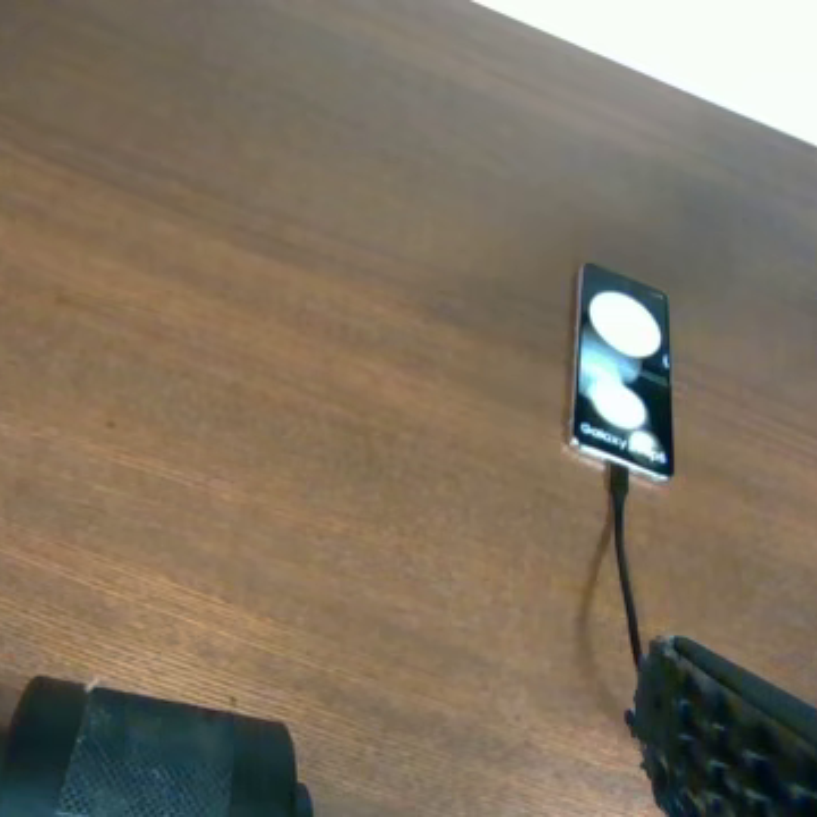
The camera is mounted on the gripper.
Work out how far the gripper fingertips are from the phone located at (620, 420). Measure in meters.
=> 0.426 m
